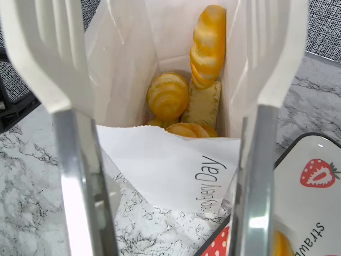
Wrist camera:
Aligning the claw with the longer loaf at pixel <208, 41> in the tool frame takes 4.5 cm to the right and 4.2 cm up.
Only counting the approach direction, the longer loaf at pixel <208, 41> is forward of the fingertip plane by 23.5 cm.
